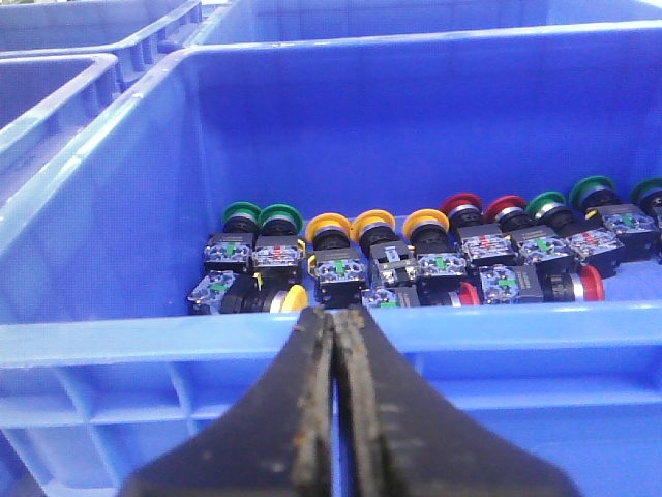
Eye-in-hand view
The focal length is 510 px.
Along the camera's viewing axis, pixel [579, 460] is 6.7 inches out.
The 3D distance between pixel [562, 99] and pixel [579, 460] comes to 12.4 inches.
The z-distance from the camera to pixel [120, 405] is 5.9 inches.
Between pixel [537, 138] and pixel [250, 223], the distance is 9.8 inches.
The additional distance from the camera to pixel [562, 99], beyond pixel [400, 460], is 13.8 inches.
